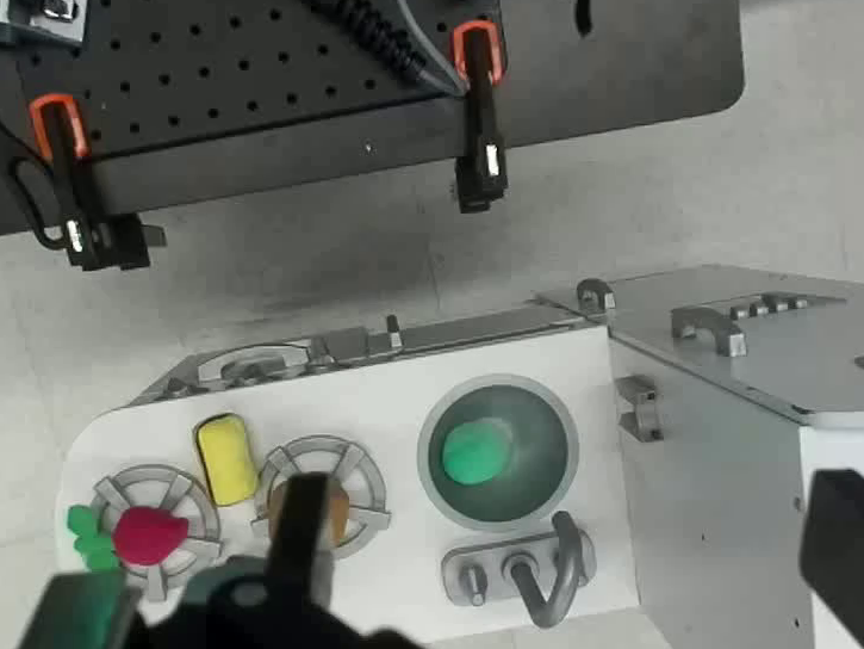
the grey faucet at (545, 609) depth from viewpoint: 79.6 centimetres.
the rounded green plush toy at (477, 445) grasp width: 7.1 centimetres.
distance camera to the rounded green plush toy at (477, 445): 88.3 centimetres.
